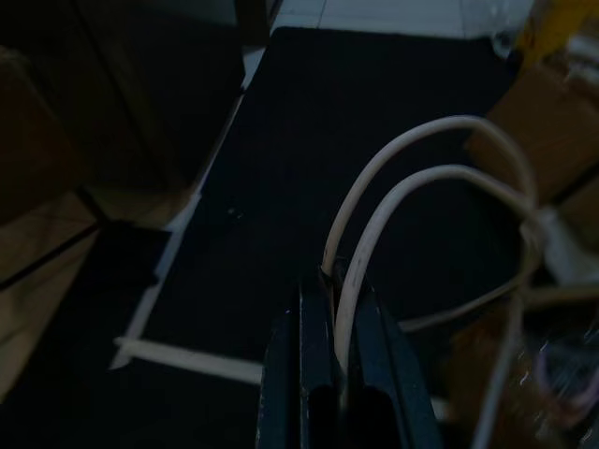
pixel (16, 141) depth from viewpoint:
45.1 cm
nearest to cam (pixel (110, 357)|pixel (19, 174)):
Pixel (19, 174)
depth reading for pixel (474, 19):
140.0 cm
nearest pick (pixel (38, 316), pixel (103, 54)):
Pixel (103, 54)
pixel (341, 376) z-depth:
7.2 cm
